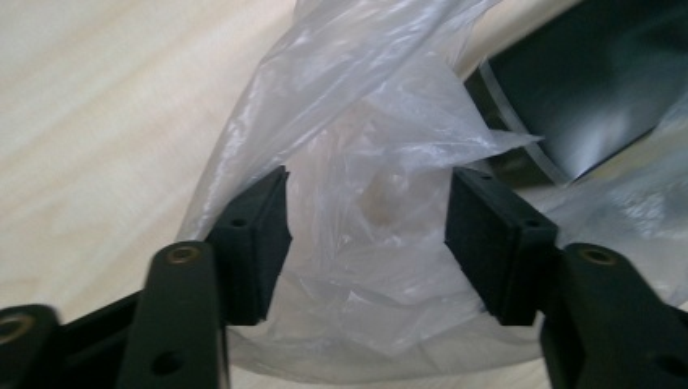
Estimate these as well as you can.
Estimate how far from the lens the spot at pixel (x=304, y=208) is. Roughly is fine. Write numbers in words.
Six inches
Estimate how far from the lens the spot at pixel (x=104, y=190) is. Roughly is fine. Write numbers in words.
Six inches
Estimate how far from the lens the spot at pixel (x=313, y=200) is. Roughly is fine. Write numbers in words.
Six inches
